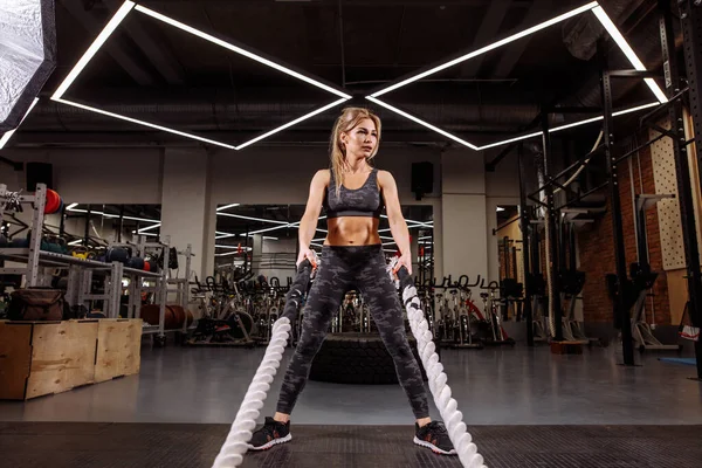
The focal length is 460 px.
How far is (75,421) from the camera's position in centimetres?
256

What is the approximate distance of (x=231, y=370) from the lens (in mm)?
4777

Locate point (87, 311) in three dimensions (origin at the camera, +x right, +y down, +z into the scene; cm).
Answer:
(-288, 85, 501)

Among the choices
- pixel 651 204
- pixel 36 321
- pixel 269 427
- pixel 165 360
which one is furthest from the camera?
pixel 651 204

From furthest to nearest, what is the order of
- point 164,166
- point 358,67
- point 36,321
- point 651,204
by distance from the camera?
point 164,166, point 358,67, point 651,204, point 36,321

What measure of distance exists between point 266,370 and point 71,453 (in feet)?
4.47

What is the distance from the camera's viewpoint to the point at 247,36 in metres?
7.41

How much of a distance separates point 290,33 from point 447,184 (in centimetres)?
462

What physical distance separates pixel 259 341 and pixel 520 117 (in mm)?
5878

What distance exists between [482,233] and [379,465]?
27.7ft

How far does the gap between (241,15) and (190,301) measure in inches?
237

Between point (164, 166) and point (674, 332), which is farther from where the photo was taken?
point (164, 166)

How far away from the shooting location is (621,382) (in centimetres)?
404

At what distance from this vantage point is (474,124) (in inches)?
308

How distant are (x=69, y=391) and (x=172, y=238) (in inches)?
257

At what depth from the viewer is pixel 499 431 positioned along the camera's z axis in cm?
242

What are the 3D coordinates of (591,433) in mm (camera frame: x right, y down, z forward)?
(1237, 1027, 2365)

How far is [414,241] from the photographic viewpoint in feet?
41.3

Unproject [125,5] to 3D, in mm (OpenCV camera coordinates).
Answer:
(-1991, -2022, 4062)

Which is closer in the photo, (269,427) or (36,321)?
(269,427)

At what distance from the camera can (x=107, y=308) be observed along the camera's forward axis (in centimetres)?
604

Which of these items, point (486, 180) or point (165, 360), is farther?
point (486, 180)

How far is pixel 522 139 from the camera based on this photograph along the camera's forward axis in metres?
7.87
